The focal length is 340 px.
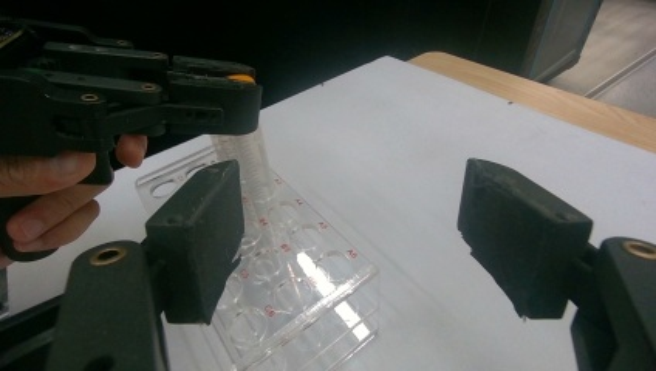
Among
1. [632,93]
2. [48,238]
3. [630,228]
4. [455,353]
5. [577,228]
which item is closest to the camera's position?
[577,228]

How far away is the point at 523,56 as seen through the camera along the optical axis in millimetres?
1299

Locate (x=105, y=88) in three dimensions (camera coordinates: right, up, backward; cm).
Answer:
(-8.1, 3.6, -12.3)

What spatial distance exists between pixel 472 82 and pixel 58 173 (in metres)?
0.473

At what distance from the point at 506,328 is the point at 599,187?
16.3cm

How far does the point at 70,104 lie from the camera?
0.111m

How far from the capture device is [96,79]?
0.415 ft

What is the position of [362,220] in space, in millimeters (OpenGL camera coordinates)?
(29, -28, -277)

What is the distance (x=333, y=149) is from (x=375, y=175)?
0.059 metres

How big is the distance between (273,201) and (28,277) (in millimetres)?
216

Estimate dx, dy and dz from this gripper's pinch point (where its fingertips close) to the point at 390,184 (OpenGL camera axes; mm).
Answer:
(48, 7, -191)

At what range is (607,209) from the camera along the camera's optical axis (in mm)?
260

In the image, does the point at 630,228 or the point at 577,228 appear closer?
the point at 577,228

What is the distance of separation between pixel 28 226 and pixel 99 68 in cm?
8.0

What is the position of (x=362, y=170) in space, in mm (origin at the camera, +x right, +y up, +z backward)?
(33, 14, -321)

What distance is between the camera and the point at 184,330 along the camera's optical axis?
8.59 inches

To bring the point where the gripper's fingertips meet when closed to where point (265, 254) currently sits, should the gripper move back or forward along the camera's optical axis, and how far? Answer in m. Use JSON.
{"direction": "forward", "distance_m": 0.062}

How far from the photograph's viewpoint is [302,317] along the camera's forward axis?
0.144 metres

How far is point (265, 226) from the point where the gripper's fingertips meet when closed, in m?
0.089

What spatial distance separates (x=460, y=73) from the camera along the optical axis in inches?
19.16

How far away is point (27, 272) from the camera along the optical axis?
0.859 ft

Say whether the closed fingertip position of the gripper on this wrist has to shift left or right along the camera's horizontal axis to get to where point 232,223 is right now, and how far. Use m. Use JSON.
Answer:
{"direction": "left", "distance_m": 0.035}

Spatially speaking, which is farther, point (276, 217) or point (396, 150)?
point (396, 150)

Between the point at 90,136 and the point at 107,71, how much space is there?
0.060 m

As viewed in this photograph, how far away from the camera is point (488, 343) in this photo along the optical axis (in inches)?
7.78

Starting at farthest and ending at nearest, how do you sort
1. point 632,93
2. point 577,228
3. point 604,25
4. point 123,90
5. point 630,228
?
point 604,25, point 632,93, point 630,228, point 123,90, point 577,228
